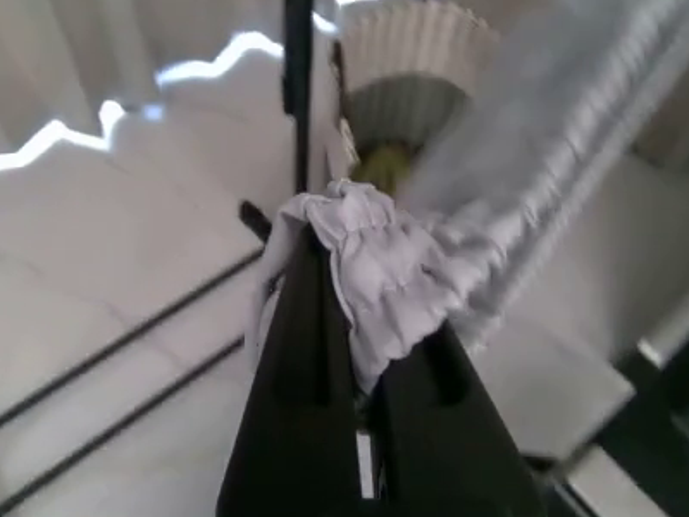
farther object (pixel 92,142 | pixel 80,326) = Pixel 92,142.
farther object (pixel 248,105 | pixel 85,88) = Pixel 248,105.
farther object (pixel 35,38 | pixel 622,238) = Pixel 622,238.
camera depth of pixel 665,314 = 4.0 ft.
line length pixel 35,38 to pixel 80,326 = 2.0 ft.
pixel 622,238 distance from pixel 92,142 = 4.2 ft.
